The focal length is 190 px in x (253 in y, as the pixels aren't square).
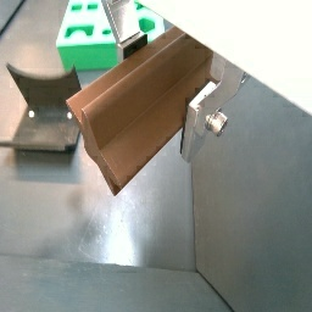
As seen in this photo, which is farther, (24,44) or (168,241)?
(24,44)

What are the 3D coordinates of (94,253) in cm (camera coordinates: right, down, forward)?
(-8.1, 10.3, 26.3)

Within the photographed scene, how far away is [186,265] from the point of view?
10.03 inches

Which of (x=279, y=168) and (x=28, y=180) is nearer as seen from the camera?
(x=279, y=168)

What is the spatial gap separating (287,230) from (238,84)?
0.479 feet

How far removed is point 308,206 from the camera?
170 millimetres

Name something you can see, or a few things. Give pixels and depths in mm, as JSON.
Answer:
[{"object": "board", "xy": [88, 38], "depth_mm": 402}]

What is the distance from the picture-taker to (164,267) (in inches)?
10.02

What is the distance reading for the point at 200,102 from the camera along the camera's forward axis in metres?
0.101

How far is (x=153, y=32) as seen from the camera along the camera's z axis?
16.01 inches

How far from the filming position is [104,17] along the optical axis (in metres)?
0.436

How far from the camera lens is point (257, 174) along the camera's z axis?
0.218 metres

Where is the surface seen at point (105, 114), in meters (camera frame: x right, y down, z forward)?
(-0.025, -0.017, 0.102)

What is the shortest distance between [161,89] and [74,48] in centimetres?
35.0

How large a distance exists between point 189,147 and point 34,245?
26.3 cm

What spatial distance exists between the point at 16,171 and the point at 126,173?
1.008 ft

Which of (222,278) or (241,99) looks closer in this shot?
(222,278)

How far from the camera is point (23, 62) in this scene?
1.481ft
